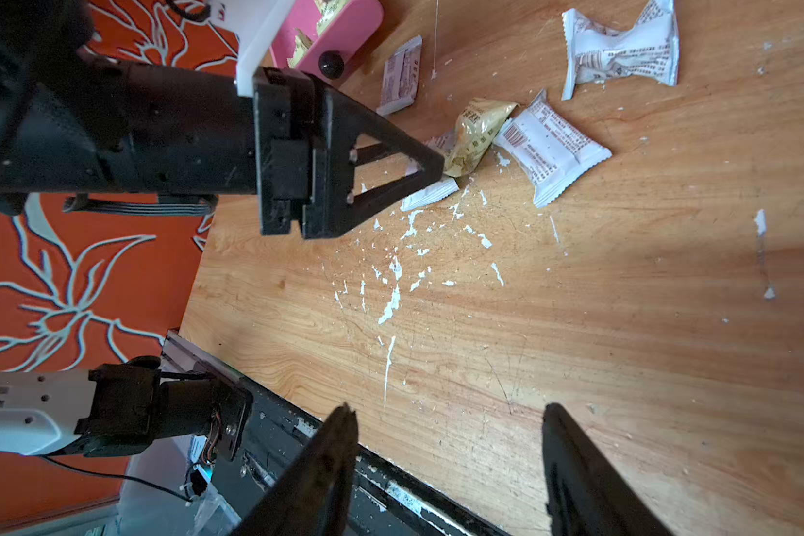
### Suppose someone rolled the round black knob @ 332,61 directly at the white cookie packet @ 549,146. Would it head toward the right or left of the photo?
right

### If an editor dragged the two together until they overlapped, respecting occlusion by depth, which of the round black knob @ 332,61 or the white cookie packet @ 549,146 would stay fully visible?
the white cookie packet

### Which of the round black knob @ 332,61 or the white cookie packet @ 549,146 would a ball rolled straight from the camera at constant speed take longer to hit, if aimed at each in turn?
the round black knob

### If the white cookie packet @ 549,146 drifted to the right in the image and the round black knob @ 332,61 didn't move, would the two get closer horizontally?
no

